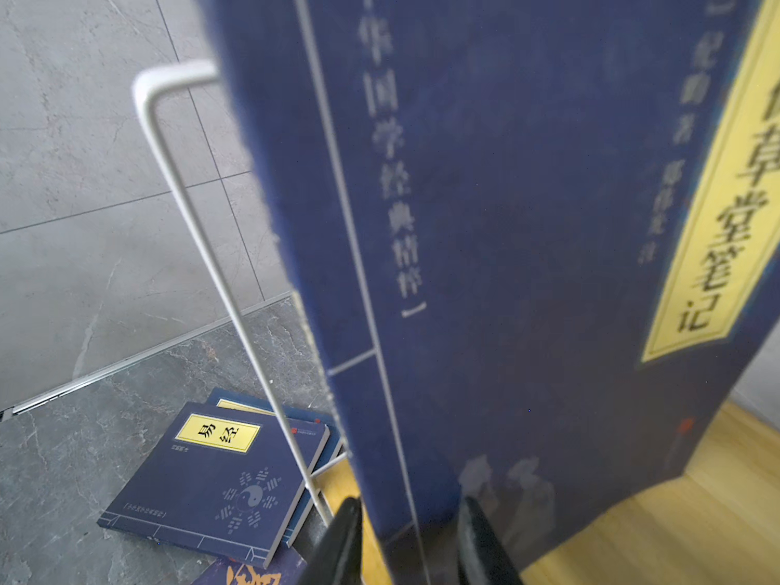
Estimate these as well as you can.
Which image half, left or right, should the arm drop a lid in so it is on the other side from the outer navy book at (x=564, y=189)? Left
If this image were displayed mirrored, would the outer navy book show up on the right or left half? Left
